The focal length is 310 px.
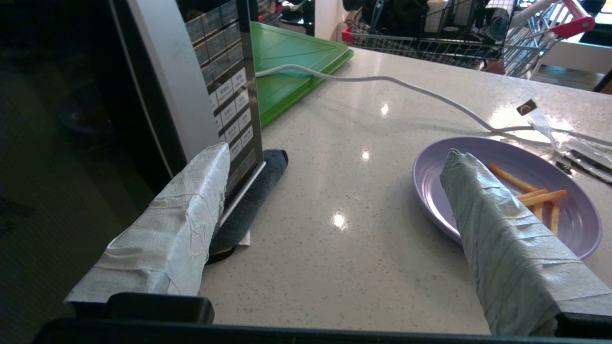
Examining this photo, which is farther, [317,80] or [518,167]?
[317,80]

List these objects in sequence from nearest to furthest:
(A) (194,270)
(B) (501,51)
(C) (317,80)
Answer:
1. (A) (194,270)
2. (C) (317,80)
3. (B) (501,51)

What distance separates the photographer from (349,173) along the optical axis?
411 millimetres

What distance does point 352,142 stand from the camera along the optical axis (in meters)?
0.46

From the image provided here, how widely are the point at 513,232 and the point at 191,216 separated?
0.09 metres

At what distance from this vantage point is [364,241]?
0.33 m

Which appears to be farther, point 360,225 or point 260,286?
point 360,225

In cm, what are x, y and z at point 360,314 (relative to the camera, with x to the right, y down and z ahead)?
(4.8, 12.5, 27.0)

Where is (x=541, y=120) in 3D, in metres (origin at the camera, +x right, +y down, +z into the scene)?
(0.360, -0.080, 0.465)

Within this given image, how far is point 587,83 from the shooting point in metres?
2.32

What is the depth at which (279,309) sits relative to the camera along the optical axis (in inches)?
10.70

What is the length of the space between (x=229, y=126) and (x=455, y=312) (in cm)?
25.9

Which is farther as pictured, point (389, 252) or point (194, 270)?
point (389, 252)

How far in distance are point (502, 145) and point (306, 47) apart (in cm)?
42.7

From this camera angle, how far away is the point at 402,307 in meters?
0.28

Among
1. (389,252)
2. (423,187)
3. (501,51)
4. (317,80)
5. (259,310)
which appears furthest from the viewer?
(501,51)

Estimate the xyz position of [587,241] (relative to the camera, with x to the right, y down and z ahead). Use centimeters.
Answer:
(29.2, 7.2, 31.4)

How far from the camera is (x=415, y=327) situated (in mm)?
261

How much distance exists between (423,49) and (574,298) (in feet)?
3.92

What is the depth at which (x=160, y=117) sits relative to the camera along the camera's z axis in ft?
0.55

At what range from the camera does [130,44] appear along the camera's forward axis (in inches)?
5.71

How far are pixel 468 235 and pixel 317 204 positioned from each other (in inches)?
10.60

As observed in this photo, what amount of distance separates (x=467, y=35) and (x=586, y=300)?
1.20 m
